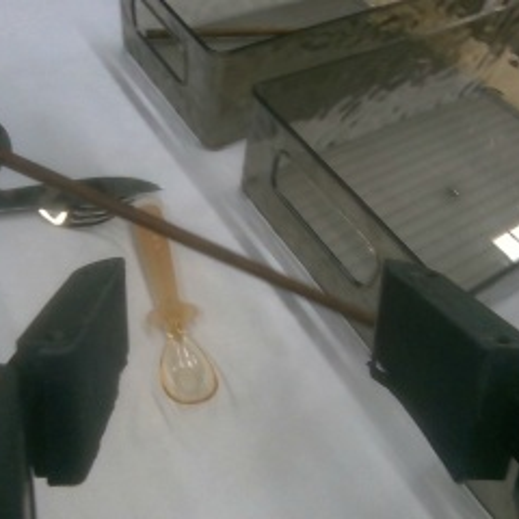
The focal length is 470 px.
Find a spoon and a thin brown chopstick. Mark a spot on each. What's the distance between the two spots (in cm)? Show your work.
Spoon: pixel (184, 364), depth ≈ 24.1 cm
Thin brown chopstick: pixel (16, 163), depth ≈ 20.2 cm
Offset in the image plane ≈ 11.8 cm
Depth offset = 24.1 − 20.2 = 3.9 cm
Distance = √(offset in the image plane² + depth offset²) = √(11.8² + 3.9²) = 12.4 cm
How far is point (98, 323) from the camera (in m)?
0.079
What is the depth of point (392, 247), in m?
0.201
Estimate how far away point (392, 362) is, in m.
0.094
